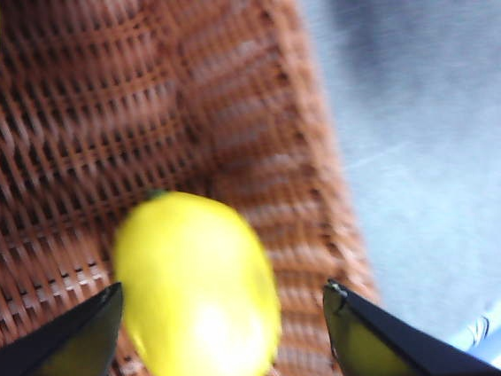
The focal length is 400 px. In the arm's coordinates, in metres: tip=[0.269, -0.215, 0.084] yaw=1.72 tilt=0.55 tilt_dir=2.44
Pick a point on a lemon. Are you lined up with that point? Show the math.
Lemon: at (199, 298)
Going straight down, the gripper lands at: (218, 305)
Gap right in the image ≈ -0.007 m
Gap up in the image ≈ 0.002 m
Image right, in the arm's axes = (cos(yaw), sin(yaw)) = (cos(1.72), sin(1.72)) = (-0.149, 0.989)
Image up, in the arm's axes = (-sin(yaw), cos(yaw)) = (-0.989, -0.149)
Move = gap right × image right + gap up × image up = -0.007 × (-0.149, 0.989) + 0.002 × (-0.989, -0.149) = (-0.001, -0.007) m
New position = tip + move = (0.269, -0.215) + (-0.001, -0.007) = (0.268, -0.222) m
Length of the move = √((-0.001)² + (-0.007)²) = 0.007 m
Lined up (within 0.02 m)? 0.007 < 0.02, so yes
